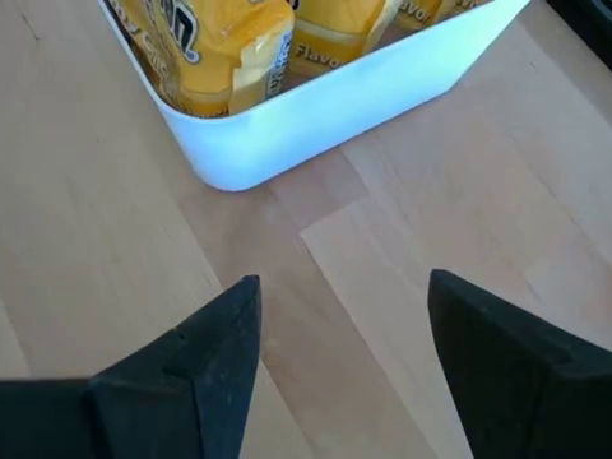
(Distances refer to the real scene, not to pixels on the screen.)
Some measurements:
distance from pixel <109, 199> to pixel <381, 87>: 0.15 meters
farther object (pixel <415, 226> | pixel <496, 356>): Pixel <415, 226>
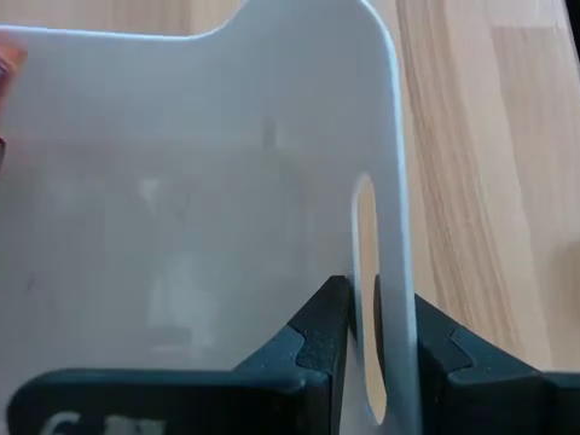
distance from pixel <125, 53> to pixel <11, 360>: 0.11 meters
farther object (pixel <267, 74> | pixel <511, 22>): Pixel <511, 22>
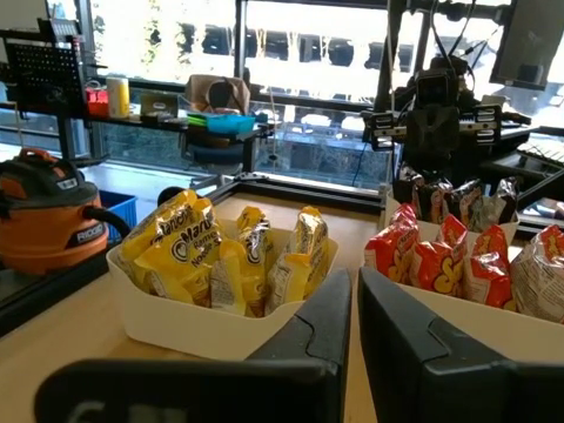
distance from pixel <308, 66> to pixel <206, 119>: 1.45 meters
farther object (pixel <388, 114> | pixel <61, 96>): Pixel <61, 96>
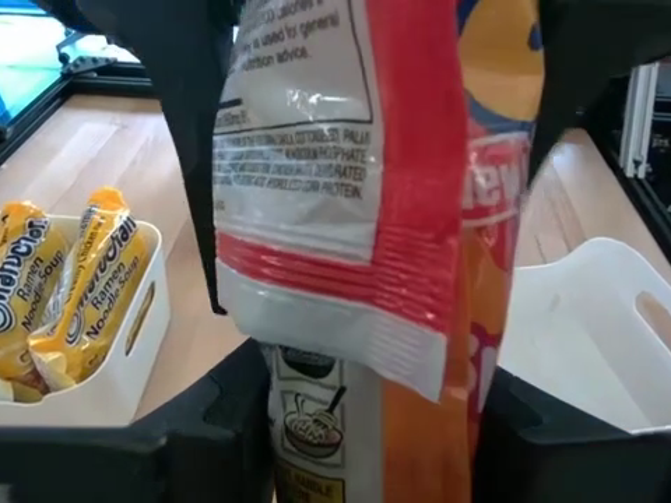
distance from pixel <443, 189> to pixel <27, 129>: 0.65 meters
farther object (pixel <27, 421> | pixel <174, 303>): Pixel <174, 303>
